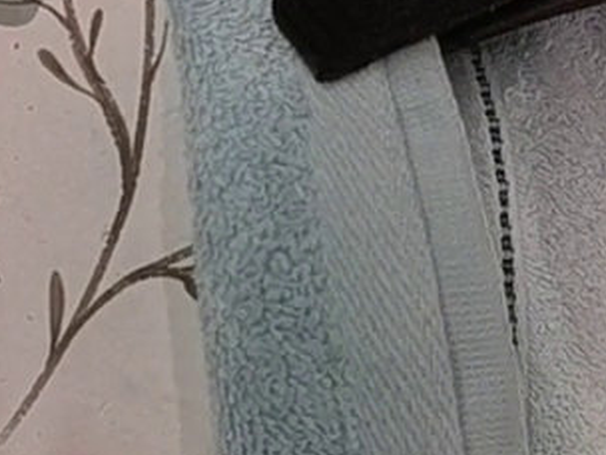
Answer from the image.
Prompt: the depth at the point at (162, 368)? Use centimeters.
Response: 10.3 cm

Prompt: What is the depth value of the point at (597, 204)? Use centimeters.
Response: 12.3 cm

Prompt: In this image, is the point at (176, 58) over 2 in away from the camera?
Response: yep

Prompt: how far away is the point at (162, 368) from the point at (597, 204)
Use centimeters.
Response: 8.6 cm

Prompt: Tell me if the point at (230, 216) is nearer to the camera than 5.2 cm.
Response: nope

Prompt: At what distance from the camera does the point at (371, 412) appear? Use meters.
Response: 0.092 m

